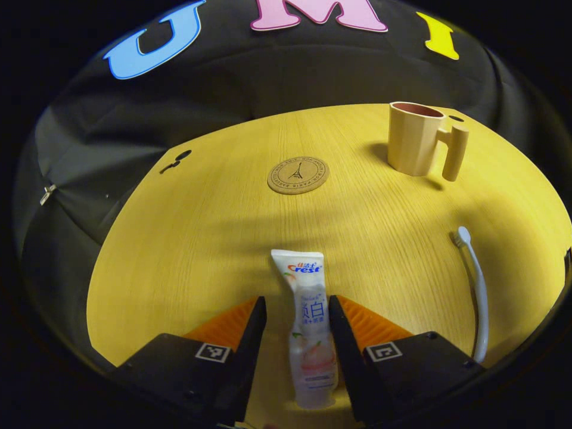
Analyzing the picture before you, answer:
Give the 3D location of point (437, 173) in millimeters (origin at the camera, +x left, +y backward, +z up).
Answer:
(-227, -217, 74)

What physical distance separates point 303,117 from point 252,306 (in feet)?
1.63

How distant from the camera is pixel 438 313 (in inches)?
4.28

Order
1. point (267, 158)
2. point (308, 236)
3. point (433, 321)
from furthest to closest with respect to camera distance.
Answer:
point (267, 158) → point (308, 236) → point (433, 321)

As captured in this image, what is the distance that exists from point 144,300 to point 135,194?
1.190 feet

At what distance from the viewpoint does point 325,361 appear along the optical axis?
0.10m

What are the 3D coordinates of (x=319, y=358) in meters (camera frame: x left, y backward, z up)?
(-0.022, -0.097, -0.116)

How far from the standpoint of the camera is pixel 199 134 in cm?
52.5

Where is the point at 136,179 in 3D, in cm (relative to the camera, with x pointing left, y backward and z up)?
(55.7, -54.0, 15.0)

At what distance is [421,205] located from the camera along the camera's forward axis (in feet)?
0.63

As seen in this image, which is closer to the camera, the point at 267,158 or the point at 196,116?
the point at 267,158

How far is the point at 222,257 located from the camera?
0.21 m

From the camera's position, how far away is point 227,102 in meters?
0.44

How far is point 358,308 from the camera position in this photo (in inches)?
4.39

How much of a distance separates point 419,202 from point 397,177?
0.179 feet

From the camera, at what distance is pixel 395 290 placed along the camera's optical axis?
139 mm

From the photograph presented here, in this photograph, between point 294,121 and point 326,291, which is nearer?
point 326,291

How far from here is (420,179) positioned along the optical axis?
0.22 metres

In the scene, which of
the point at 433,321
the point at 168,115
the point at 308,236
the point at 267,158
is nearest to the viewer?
the point at 433,321

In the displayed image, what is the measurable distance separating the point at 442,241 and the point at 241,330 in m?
0.21

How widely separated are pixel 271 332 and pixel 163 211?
29.9cm

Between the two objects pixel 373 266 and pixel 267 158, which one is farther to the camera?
pixel 267 158

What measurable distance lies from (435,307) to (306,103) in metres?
0.59
